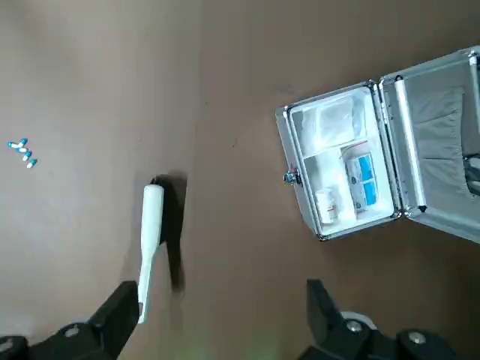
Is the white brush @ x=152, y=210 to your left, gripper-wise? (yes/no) yes
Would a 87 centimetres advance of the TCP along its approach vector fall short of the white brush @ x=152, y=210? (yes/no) no
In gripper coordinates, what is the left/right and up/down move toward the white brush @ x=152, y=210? left: 16.4 centimetres and down: 4.9 centimetres
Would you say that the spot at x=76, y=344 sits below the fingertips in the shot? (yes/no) yes
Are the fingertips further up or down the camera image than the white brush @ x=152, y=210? down
